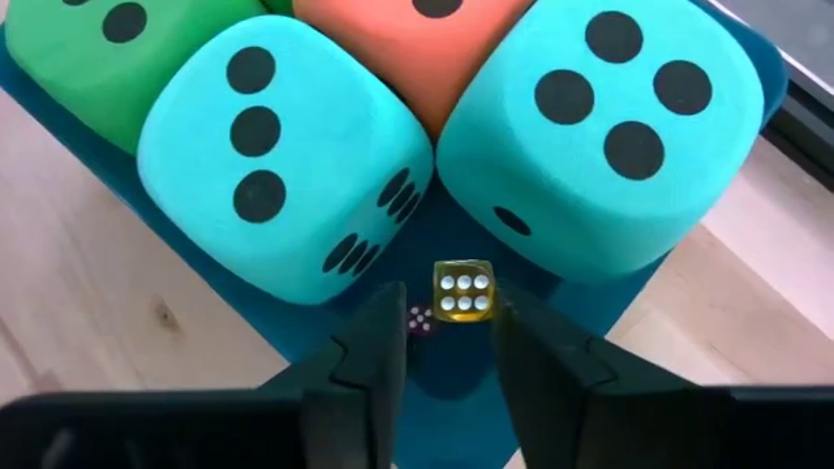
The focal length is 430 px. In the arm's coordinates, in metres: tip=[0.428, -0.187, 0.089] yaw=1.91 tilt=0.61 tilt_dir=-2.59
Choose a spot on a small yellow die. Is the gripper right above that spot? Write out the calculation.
Small yellow die: pixel (465, 289)
Spot straight below the gripper: (456, 303)
Error right in the image ≈ 0.002 m
Error up in the image ≈ 0.003 m
Image right, in the arm's axes = (cos(yaw), sin(yaw)) = (cos(1.91), sin(1.91)) = (-0.333, 0.943)
Image up, in the arm's axes = (-sin(yaw), cos(yaw)) = (-0.943, -0.333)
Move = error right * image right + error up * image up = 0.002 * (-0.333, 0.943) + 0.003 * (-0.943, -0.333) = (-0.003, 0.001) m
Goal = tip + move = (0.428, -0.187) + (-0.003, 0.001) = (0.425, -0.186) m
Length of the move = sqrt((-0.003)^2 + 0.001^2) = 0.003 m
Lined up (within 0.02 m)? 0.003 < 0.02, so yes
